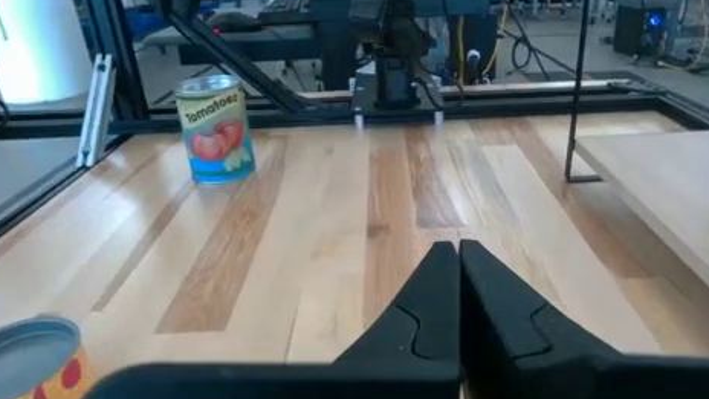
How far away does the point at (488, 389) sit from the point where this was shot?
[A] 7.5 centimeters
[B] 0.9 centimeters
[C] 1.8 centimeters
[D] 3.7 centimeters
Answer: [A] 7.5 centimeters
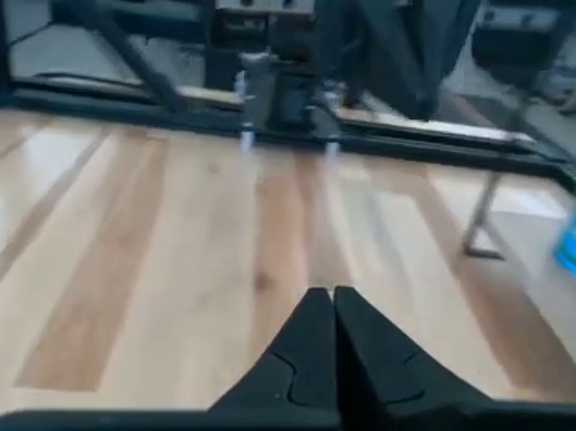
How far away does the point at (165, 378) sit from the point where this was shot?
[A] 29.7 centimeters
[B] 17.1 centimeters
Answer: [A] 29.7 centimeters
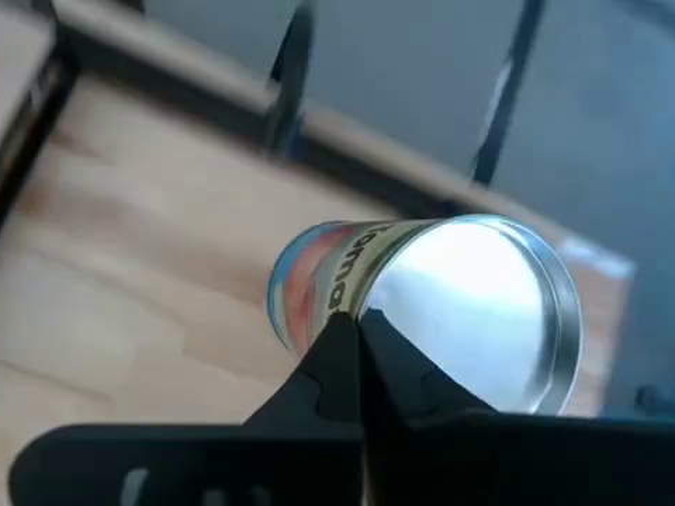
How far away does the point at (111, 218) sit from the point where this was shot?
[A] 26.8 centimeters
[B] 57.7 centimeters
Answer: [A] 26.8 centimeters
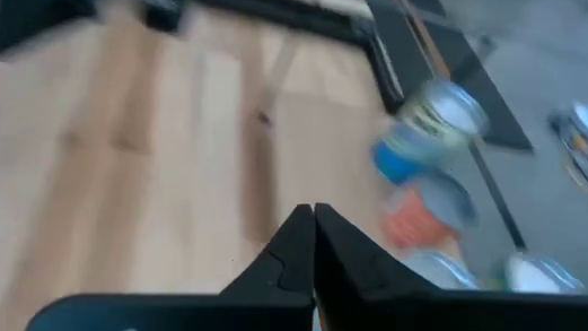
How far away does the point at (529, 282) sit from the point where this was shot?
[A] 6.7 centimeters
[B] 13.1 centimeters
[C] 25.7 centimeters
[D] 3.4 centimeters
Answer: [C] 25.7 centimeters
